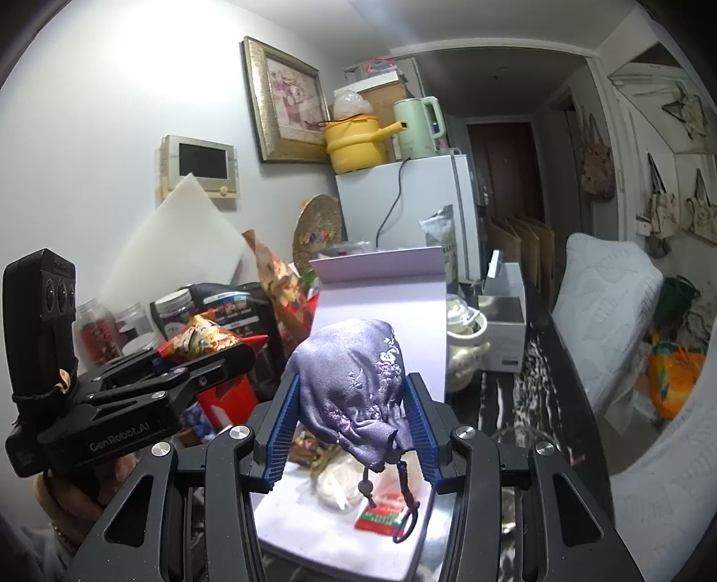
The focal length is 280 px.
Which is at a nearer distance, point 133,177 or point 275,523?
point 275,523

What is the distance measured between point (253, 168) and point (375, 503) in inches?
33.58

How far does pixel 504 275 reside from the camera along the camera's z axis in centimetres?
53.0

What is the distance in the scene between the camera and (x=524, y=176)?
9.311 ft

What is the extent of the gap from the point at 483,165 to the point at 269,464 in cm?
396.6

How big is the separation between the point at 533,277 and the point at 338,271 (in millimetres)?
829

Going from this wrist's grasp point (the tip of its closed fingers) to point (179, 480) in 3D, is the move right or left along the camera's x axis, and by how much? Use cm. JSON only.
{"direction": "left", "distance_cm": 5.0}

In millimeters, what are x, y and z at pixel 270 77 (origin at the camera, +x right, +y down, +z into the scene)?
(-277, -770, 662)

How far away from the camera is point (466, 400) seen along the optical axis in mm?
424

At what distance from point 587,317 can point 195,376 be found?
77.9 cm

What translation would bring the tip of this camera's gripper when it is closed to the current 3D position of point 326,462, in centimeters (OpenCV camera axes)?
(-3.7, 17.2, 19.4)

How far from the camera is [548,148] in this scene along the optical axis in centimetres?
232.6

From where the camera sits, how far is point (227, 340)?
0.511ft

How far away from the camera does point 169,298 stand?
332 millimetres

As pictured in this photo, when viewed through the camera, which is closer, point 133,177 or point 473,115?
point 133,177

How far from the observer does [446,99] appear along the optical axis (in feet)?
7.145

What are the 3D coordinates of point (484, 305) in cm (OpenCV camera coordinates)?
(22.3, 0.1, 43.1)

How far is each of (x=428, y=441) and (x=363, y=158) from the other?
102.5 cm

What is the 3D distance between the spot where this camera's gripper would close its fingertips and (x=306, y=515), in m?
0.278

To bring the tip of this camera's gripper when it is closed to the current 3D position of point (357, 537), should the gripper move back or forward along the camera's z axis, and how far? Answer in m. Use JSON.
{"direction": "forward", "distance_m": 0.107}

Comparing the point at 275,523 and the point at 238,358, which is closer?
the point at 238,358

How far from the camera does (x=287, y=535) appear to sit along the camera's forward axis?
24.4 centimetres

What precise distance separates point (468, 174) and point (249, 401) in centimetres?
93.7

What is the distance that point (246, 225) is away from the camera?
0.708 meters

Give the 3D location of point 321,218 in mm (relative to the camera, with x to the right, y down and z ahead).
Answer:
(-86, -240, 736)

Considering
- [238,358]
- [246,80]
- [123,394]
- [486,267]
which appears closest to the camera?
[123,394]

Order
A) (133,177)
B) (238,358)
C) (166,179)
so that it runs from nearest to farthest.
(238,358) < (133,177) < (166,179)
